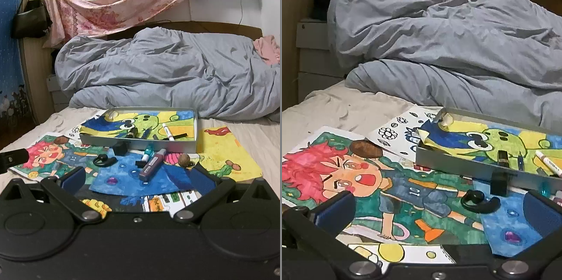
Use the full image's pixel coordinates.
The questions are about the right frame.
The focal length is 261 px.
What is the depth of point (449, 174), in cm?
44.4
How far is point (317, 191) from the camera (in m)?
0.324
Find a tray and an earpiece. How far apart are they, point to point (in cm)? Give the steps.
Tray: pixel (457, 165), depth ≈ 43.5 cm
Earpiece: pixel (478, 202), depth ≈ 37.8 cm
Offset across the image ≈ 5.6 cm
Depth offset = 43.5 - 37.8 = 5.7 cm
Straight-line distance = √(offset across the image² + depth offset²) = √(5.6² + 5.7²) = 8.0 cm
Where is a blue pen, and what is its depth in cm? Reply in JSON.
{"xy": [520, 162], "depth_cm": 48.9}
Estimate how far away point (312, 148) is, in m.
0.426
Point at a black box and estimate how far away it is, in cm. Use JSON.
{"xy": [499, 183], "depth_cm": 39.7}
